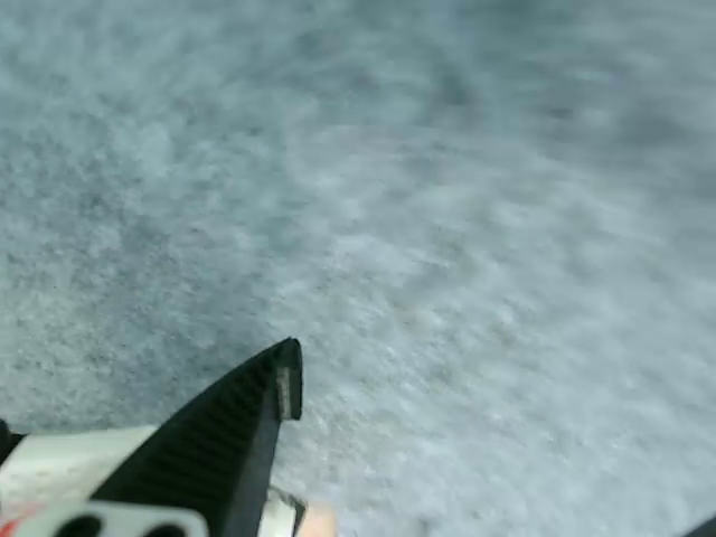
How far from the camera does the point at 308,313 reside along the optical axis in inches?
5.93

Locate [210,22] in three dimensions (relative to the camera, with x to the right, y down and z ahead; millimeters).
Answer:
(-31, -54, 114)

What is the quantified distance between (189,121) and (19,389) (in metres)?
0.111

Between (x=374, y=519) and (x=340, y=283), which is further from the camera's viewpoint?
(x=374, y=519)

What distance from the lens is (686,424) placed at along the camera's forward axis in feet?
0.544

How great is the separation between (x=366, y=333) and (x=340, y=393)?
0.080 ft

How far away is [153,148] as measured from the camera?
0.422ft

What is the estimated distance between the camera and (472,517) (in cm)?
19.0

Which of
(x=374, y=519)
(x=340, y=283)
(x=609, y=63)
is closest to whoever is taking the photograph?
(x=609, y=63)

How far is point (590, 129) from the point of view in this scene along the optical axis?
12.3 centimetres

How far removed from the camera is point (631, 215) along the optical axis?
0.133m

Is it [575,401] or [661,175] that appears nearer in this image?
[661,175]

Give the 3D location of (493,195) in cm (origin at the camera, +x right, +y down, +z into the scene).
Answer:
(3.7, -1.8, 13.1)

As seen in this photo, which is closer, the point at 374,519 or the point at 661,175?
the point at 661,175

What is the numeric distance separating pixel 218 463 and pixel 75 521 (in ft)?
0.081

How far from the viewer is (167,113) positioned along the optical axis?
125mm

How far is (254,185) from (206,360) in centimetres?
6.1

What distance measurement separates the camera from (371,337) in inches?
6.04

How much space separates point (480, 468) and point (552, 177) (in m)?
0.105

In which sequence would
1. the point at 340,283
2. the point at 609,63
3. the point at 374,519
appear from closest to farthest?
the point at 609,63 < the point at 340,283 < the point at 374,519

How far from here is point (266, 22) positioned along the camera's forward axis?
0.374ft

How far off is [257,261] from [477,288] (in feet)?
0.206

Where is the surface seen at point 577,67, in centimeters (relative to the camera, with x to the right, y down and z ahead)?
(5.2, -4.5, 11.6)
